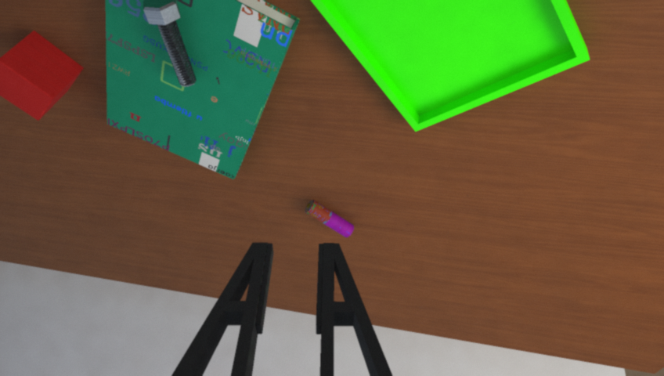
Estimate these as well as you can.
Q1. Left of the end effector or right of it, where's the book at x=221, y=66?
A1. left

Q2. Measure how far the battery at x=329, y=218 is from the gripper's fingertips. I need it in inches. Leave out the unit.
A2. 11.4

Q3. Please find the distance between the block at x=36, y=74 and the gripper's fingertips. I need it in inches. Leave out the unit.
A3. 11.9

Q4. How much space is there between your fingertips and the bolt at x=171, y=37, in inches? Leave out the unit.
A4. 8.1

